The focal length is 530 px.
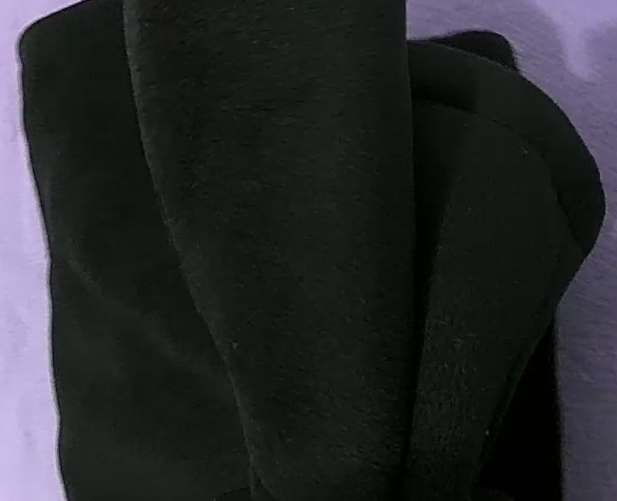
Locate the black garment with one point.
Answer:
(285, 198)

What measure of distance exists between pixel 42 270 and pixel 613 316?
35.9 centimetres

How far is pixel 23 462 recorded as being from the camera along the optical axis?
37.7cm

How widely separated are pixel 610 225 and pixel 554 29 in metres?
0.086

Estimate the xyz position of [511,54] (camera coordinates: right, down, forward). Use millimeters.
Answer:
(78, -80, 188)

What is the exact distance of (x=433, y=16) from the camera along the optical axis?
21.5cm

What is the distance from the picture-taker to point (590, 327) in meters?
0.173

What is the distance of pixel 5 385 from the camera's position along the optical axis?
0.381m

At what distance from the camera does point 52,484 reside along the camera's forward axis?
35.7 centimetres

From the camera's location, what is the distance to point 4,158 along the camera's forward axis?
1.252ft

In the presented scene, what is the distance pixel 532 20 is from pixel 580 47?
0.025 m

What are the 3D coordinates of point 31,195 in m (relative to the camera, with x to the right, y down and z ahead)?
(-0.212, -0.048, 0.360)

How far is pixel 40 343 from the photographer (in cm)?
35.4

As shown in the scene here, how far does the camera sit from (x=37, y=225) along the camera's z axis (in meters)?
0.356
